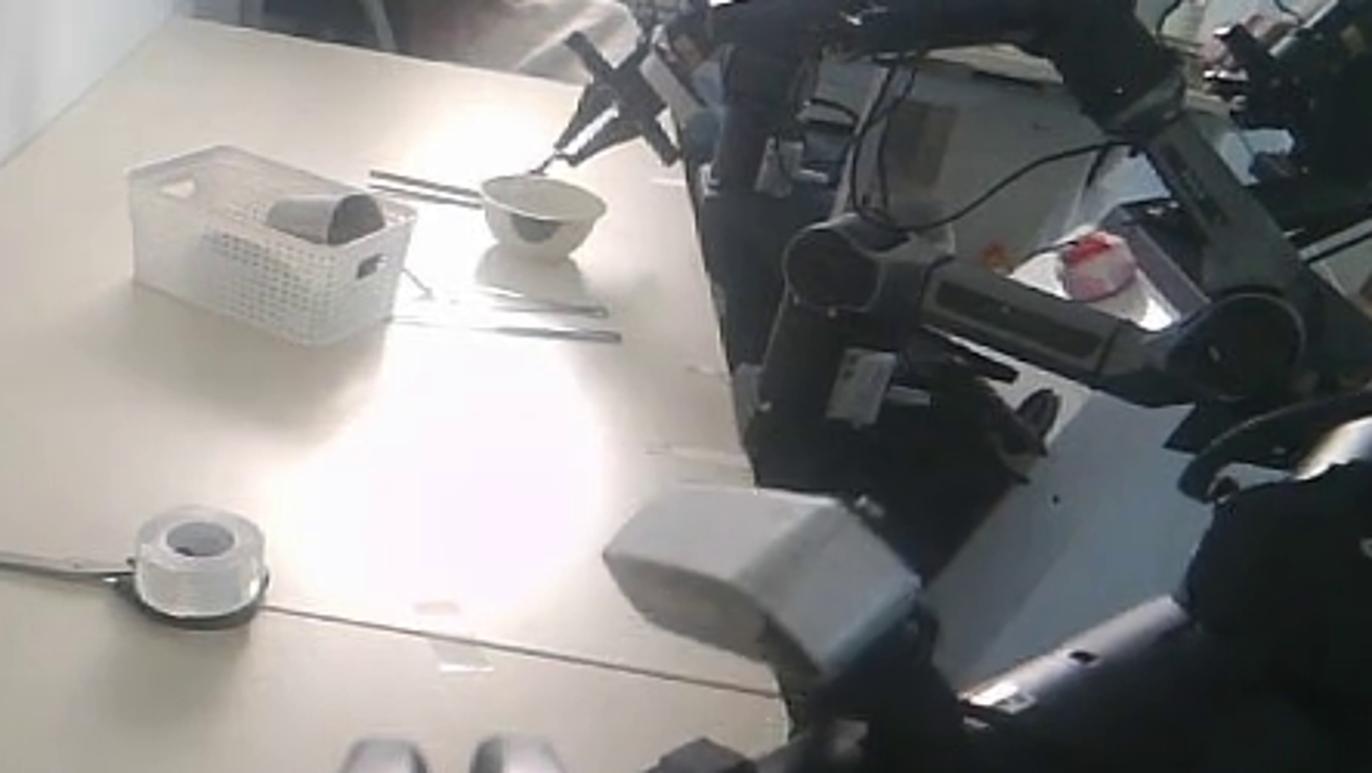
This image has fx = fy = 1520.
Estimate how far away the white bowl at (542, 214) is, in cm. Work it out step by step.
Physical span ≈ 9.6 cm
Edge pixels: (486, 219), (601, 219)
Span in the image = 601 − 486 = 115 px
Distance from the camera = focal length × physical span / span in the image = 1520 × 9.6 / 115 = 126.9 cm
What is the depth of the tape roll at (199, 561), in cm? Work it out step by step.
Physical span ≈ 6.8 cm
Edge pixels: (134, 567), (267, 567)
Span in the image = 267 − 134 = 133 px
Distance from the camera = focal length × physical span / span in the image = 1520 × 6.8 / 133 = 77.7 cm
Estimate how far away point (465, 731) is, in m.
0.733
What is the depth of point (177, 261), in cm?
112.4
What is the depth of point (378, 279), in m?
1.124
